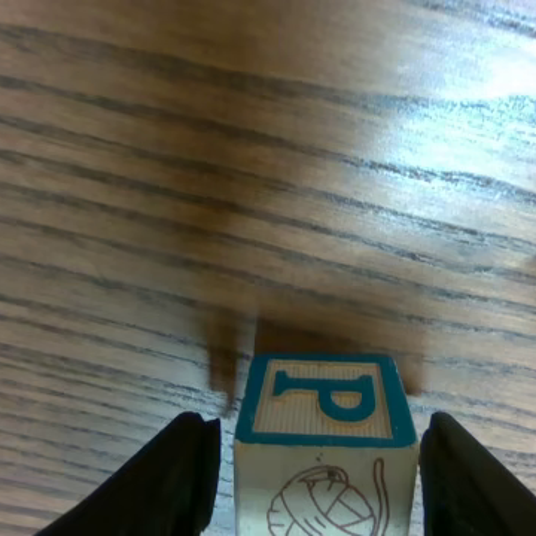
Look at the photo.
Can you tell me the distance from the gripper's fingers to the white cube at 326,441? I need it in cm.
around 1.8 centimeters

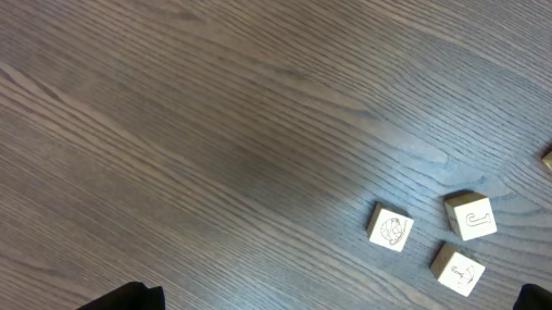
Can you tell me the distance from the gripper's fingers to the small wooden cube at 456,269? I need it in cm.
around 23.4 centimeters

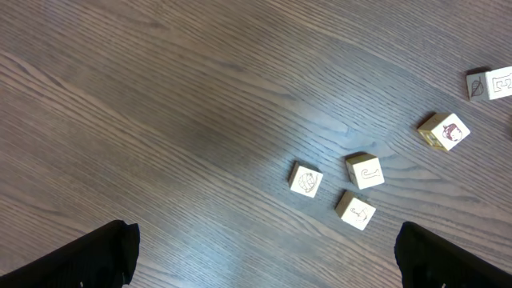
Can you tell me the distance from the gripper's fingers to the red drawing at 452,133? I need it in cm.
around 28.5 centimeters

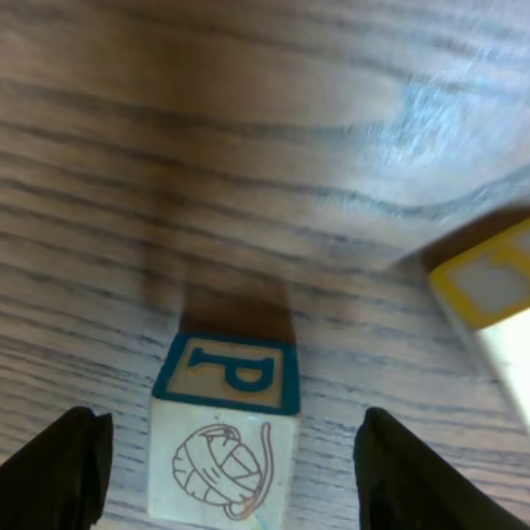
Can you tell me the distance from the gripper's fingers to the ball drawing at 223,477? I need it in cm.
around 0.8 centimeters

